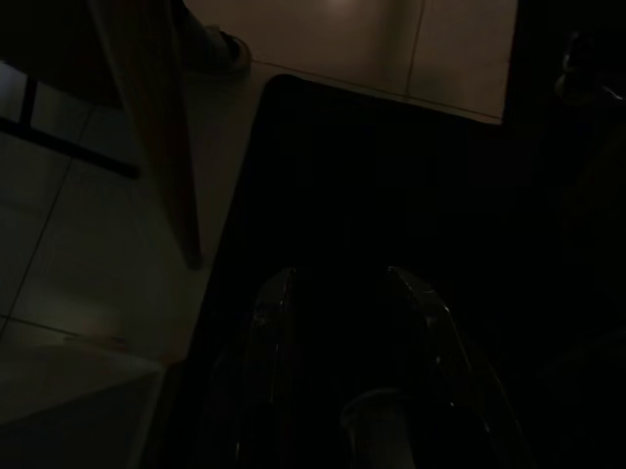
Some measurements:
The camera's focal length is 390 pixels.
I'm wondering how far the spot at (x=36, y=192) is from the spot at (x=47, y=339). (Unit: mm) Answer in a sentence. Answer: That's roughly 277 mm.
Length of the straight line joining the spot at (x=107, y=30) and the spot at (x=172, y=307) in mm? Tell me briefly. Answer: Straight line: 543 mm.
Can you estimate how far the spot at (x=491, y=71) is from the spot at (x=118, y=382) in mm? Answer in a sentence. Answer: They're about 881 mm apart.
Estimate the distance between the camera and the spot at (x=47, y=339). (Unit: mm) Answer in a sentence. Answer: That's 688 mm.
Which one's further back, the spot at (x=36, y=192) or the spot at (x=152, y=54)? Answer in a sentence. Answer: The spot at (x=36, y=192) is the farther one.
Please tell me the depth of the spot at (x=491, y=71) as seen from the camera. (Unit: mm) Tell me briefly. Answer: Estimated at 824 mm.
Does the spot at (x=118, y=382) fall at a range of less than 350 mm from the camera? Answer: Nope
